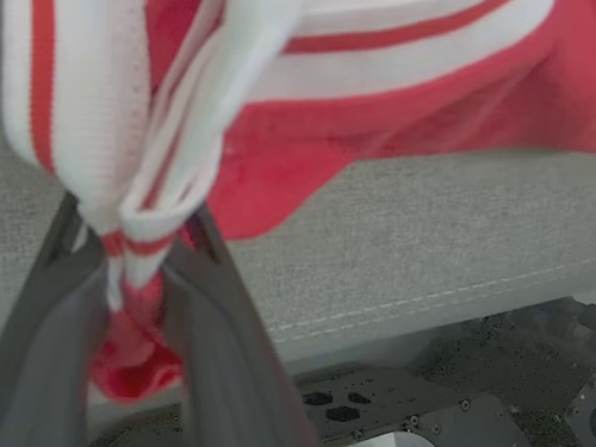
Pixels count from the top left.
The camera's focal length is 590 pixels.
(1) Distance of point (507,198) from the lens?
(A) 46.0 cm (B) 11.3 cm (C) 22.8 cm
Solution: C
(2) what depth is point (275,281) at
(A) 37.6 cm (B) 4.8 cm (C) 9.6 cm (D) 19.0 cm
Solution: D
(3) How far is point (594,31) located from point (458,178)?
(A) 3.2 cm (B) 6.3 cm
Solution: B
